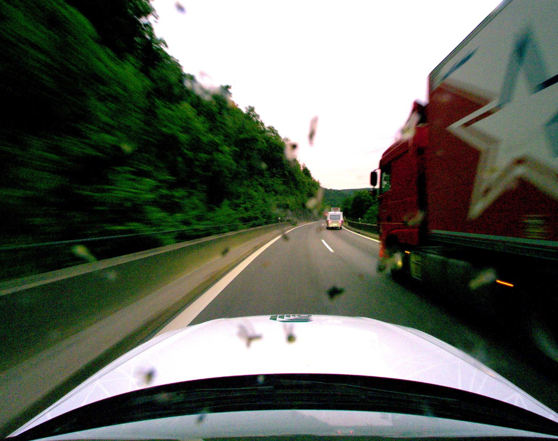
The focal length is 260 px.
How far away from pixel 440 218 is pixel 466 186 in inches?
40.2

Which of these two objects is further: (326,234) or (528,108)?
(326,234)

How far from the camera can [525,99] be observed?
8.36ft

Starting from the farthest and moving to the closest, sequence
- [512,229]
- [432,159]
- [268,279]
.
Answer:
[268,279] → [432,159] → [512,229]

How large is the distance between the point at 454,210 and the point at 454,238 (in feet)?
1.26

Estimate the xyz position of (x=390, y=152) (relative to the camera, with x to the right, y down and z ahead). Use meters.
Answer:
(2.79, -1.67, 6.35)

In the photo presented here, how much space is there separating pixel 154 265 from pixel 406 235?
199 inches

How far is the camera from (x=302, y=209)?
6334 cm

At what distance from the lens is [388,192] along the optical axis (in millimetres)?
6427

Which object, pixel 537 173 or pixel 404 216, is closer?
pixel 537 173

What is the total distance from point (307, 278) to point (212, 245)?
11.9 feet

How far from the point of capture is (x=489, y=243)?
3026mm

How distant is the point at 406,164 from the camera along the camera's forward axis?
530 centimetres

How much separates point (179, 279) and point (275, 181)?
4677 cm

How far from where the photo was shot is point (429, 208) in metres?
4.35

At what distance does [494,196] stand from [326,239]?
50.0 ft

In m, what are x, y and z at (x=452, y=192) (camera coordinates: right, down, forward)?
(2.54, -0.41, 3.68)

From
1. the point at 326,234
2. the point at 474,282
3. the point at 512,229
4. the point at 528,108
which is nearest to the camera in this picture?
the point at 528,108

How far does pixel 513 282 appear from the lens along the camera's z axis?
107 inches

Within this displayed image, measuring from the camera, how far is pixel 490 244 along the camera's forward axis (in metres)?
3.02

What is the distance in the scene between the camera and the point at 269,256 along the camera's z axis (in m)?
10.4

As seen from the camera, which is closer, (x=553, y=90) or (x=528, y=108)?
(x=553, y=90)

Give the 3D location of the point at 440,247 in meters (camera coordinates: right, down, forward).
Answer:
(2.79, 0.45, 4.36)
